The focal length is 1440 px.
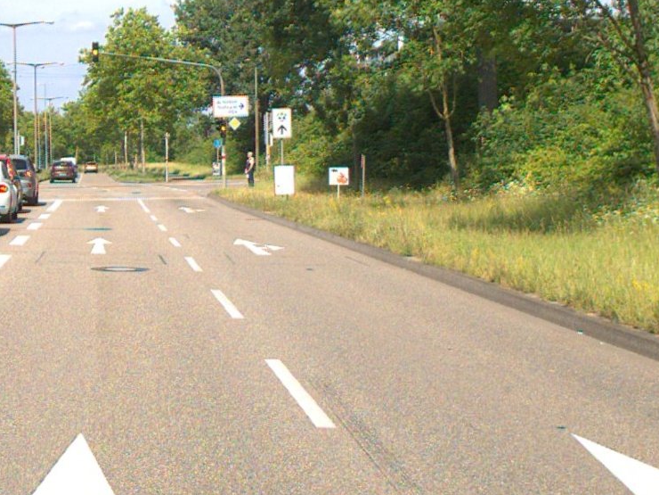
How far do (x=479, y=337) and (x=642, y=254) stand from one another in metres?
4.23

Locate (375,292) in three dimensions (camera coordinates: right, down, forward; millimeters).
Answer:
(530, 498, 17275)

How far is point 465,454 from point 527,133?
3344 cm

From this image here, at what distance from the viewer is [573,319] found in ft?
46.5

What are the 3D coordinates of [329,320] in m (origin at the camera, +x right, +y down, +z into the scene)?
(0.00, 0.68, 14.17)

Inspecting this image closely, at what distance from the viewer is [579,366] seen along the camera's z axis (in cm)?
1135

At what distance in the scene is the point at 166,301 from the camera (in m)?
15.8

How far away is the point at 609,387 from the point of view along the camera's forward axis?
1031cm

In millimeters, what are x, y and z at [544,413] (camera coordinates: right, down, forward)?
(1315, 970, 9215)

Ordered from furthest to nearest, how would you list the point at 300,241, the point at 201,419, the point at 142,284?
the point at 300,241
the point at 142,284
the point at 201,419

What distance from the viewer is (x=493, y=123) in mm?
43925

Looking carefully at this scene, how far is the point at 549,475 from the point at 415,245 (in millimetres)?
14640

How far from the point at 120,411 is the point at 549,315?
7.02 meters

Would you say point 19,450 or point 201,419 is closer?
point 19,450

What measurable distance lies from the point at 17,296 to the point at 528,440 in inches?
349

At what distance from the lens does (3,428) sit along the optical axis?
320 inches

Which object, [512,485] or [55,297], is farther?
[55,297]

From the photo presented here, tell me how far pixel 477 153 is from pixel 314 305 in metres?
31.2

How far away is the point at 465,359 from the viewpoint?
1151 cm

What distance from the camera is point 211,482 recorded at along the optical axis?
6.95 metres

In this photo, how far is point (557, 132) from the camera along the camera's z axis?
1419 inches

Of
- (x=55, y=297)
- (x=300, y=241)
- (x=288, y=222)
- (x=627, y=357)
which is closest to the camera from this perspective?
(x=627, y=357)

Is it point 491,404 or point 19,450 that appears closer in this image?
point 19,450
